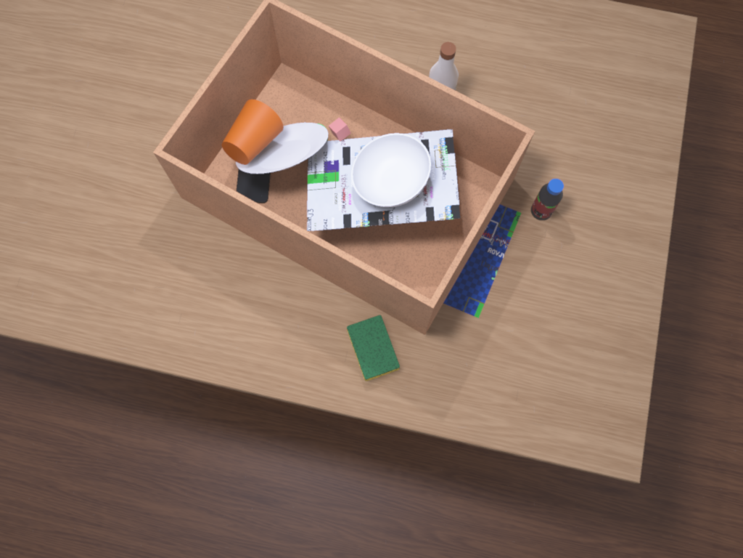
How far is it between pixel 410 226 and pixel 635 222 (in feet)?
1.58

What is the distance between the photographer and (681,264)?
236.1 centimetres

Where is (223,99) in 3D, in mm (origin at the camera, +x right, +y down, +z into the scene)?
(-304, -366, 1546)

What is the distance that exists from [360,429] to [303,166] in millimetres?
899

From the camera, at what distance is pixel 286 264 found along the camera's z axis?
5.207 feet

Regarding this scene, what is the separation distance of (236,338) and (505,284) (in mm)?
565

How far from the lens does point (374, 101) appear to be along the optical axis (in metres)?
1.65

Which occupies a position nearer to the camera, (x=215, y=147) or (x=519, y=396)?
(x=519, y=396)

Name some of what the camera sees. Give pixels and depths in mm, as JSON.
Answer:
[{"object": "cube", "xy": [339, 129], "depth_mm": 1531}, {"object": "bowl", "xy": [391, 170], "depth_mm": 1496}]

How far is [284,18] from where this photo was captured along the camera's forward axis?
153.7 centimetres

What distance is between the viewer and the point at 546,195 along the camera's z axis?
151.7cm

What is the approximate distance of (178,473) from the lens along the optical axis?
2180 millimetres

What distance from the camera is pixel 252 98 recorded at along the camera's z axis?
66.00 inches

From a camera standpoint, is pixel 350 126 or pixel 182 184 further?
pixel 350 126

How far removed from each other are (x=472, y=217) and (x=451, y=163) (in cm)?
16.2

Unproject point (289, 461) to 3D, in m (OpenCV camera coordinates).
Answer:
(-0.237, 0.527, 2.190)

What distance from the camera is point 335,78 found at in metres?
1.65
